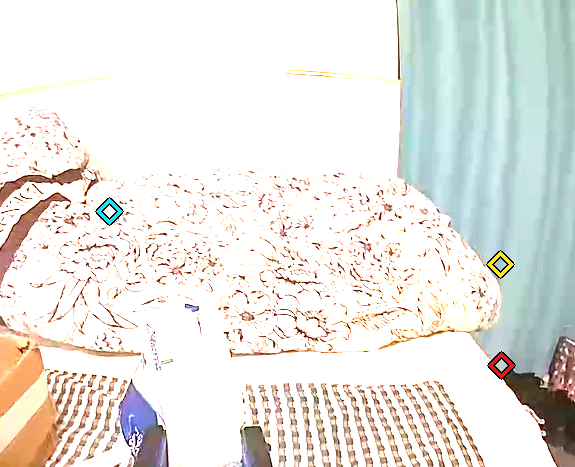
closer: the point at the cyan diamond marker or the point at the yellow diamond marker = point at the cyan diamond marker
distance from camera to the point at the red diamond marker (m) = 1.6
